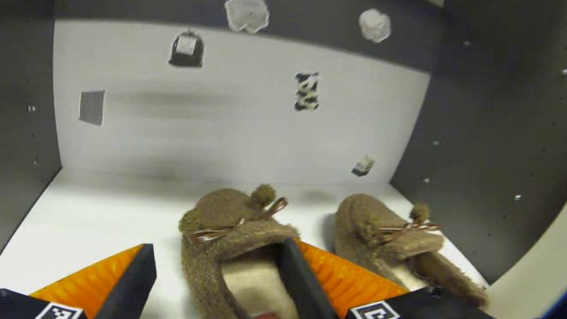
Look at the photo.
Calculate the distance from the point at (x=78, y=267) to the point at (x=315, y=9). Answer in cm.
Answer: 38.0 cm.
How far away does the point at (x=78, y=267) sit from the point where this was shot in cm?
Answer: 15.9 cm.
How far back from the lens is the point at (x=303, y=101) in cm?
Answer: 34.0 cm.
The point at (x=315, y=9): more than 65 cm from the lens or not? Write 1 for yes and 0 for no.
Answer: 0
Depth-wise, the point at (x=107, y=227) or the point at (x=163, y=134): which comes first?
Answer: The point at (x=107, y=227).
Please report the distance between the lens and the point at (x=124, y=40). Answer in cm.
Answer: 23.2 cm.
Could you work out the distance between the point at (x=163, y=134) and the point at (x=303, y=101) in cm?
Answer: 18.1 cm.
